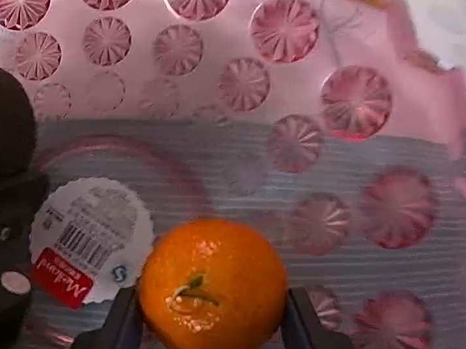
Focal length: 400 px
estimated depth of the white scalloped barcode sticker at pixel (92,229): 15.9 centimetres
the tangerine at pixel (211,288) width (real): 4.3 centimetres
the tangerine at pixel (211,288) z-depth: 10.7 centimetres
